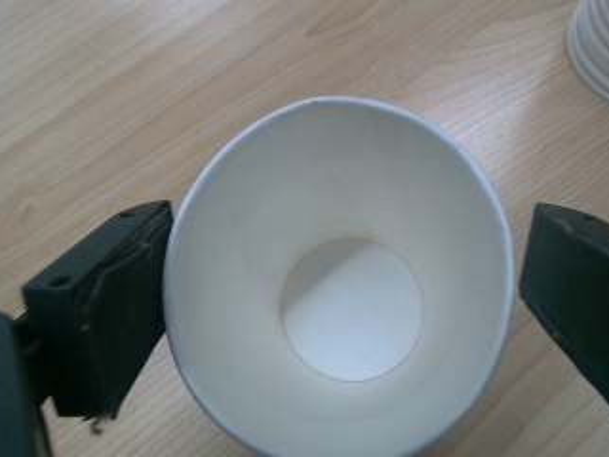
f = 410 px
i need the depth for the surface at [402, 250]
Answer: 15.1 centimeters
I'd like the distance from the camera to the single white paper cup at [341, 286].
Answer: 15.9 centimeters
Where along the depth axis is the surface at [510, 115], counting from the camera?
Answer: 17.0 centimeters
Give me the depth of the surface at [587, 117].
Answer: 16.4 centimeters
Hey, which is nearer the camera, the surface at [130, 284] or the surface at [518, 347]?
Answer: the surface at [130, 284]
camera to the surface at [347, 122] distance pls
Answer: 9.7 centimeters
